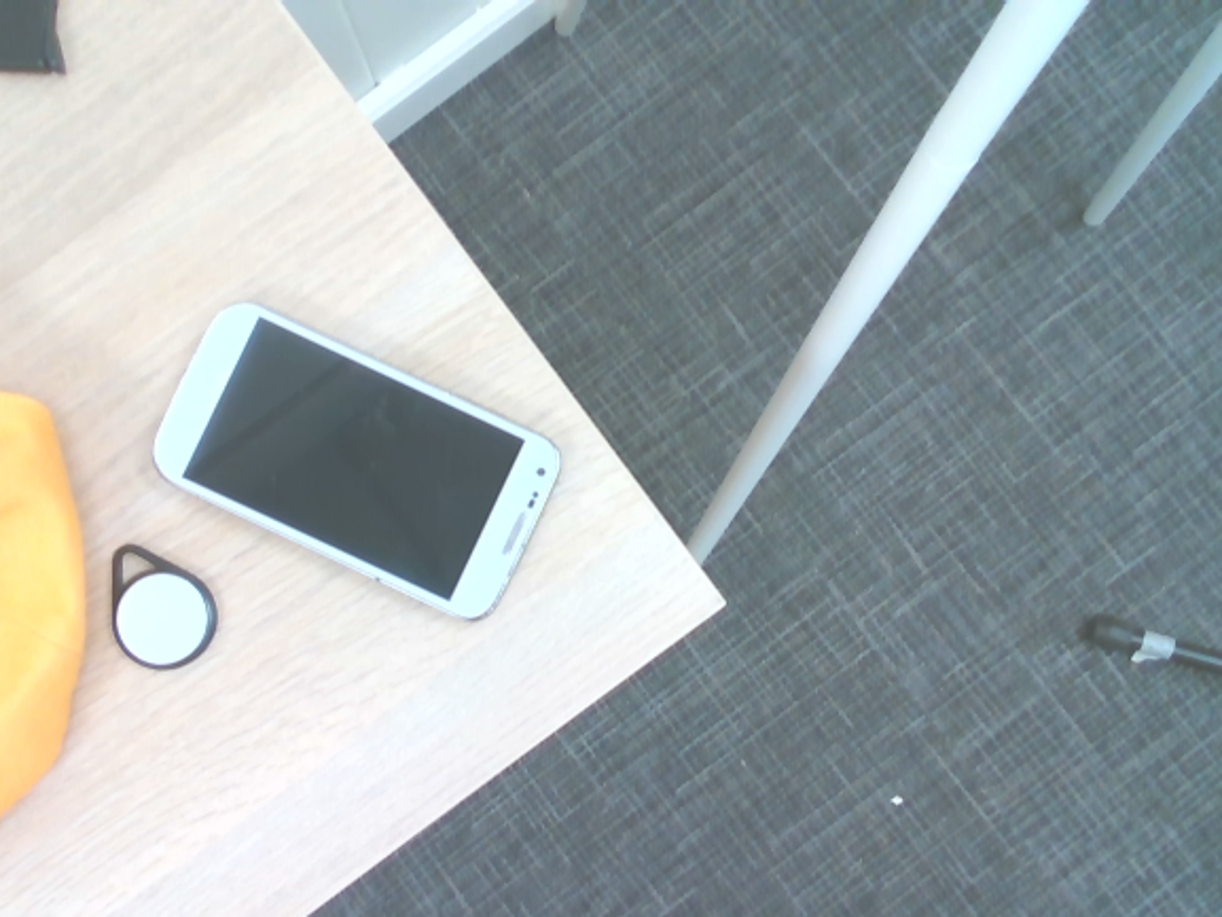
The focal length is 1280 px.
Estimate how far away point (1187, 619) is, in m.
1.221
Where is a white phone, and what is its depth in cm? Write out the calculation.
Position in the image: (354, 462)
Opposite edges: (180, 379), (528, 540)
Span in the image = √((528 - 180)² + (540 - 379)²) = 383 px
Real span ≈ 13.3 cm
Depth = focal length × real span / span in the image = 1280 × 13.3 / 383 = 44.4 cm
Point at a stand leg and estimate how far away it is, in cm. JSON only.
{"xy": [882, 278], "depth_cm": 58.0}
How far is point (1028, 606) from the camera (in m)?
1.220
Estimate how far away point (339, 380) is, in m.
0.446
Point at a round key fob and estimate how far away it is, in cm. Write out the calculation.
Position in the image: (162, 615)
Opposite edges: (164, 560), (164, 670)
Span in the image = 670 - 560 = 110 px
Real span ≈ 3.8 cm
Depth = focal length × real span / span in the image = 1280 × 3.8 / 110 = 44.2 cm
